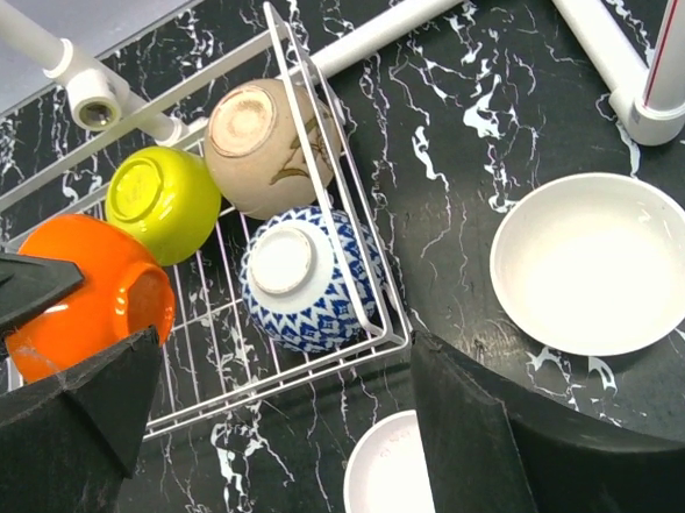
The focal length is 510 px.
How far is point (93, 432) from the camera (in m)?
0.103
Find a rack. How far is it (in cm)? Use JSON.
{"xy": [229, 369], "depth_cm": 46.8}
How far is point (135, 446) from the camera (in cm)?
12.8
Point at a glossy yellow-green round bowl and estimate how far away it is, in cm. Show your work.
Position in the image: (164, 197)
Edge pixels: (122, 164), (209, 234)
Size in the image = sqrt((209 - 122)^2 + (234 - 164)^2) = 112 px
Physical size: about 10.0 cm
Depth = focal length * physical size / size in the image = 510 * 10.0 / 112 = 45.5 cm
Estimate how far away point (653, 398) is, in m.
0.328
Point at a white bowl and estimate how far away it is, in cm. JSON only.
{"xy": [596, 262], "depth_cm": 34.8}
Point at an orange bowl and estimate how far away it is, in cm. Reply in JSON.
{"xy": [120, 303], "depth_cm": 28.7}
